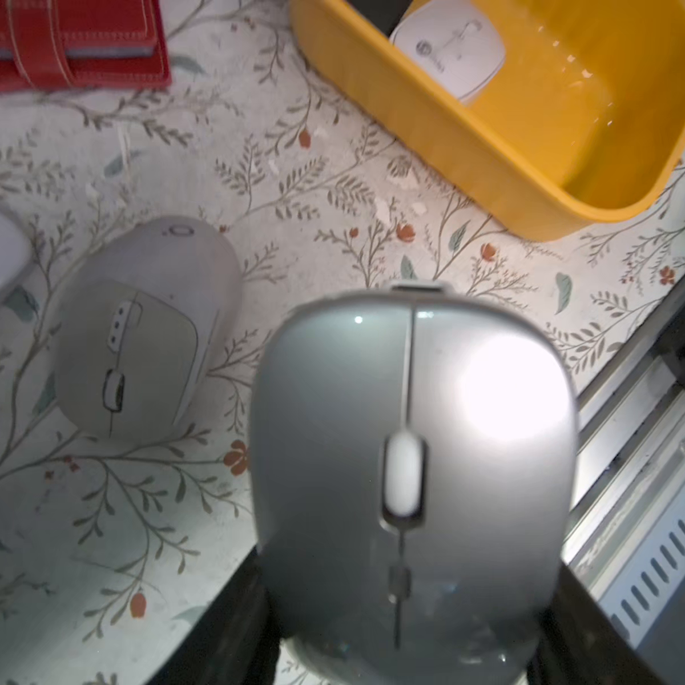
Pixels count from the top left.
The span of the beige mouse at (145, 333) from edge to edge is seventy-two millimetres.
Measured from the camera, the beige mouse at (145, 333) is one hundred sixty-five millimetres away.
